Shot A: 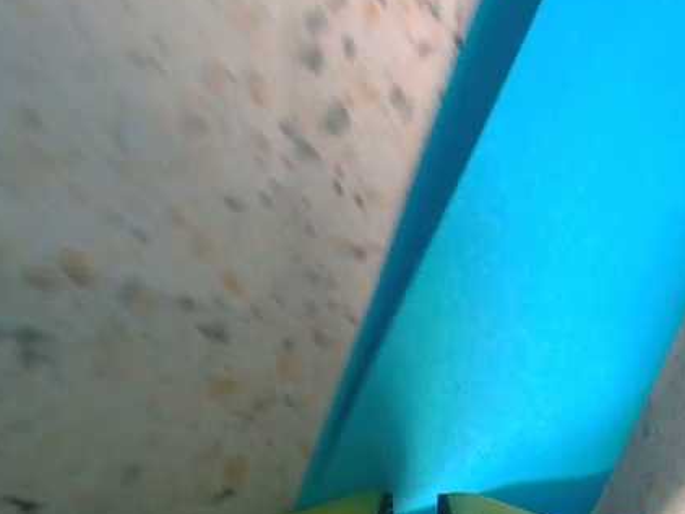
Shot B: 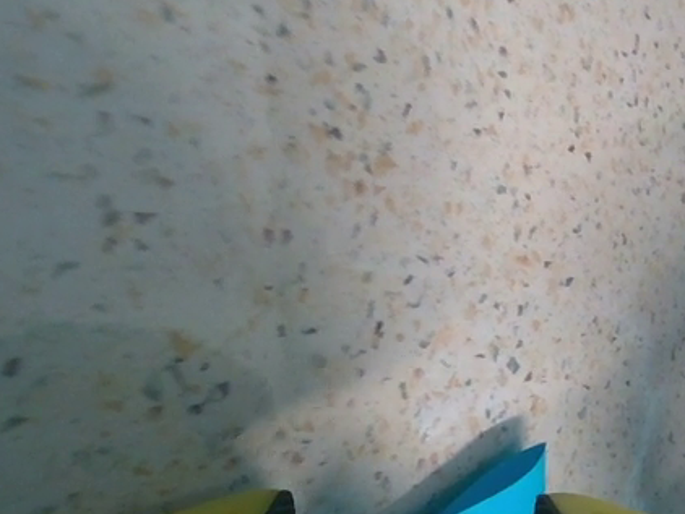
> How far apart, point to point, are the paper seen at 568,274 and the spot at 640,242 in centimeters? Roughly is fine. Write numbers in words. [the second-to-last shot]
Three centimetres.
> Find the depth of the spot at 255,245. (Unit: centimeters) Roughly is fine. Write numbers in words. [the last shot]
Nine centimetres.
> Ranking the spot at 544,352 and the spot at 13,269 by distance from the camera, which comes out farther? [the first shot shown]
The spot at 544,352.
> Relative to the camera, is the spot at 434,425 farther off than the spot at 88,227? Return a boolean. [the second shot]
True
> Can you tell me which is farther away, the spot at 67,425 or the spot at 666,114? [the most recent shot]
The spot at 666,114.
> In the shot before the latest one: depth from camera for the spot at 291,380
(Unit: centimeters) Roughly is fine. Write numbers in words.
Eight centimetres.
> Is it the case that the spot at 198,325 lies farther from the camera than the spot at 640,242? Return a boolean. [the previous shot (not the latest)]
False
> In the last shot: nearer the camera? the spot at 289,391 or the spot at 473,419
The spot at 289,391.
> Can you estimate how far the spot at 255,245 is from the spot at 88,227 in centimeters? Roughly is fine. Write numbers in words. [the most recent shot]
Two centimetres.
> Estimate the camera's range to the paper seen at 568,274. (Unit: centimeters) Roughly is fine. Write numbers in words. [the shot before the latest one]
Eleven centimetres.
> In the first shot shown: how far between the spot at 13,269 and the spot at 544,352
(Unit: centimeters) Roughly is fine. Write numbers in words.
Nine centimetres.
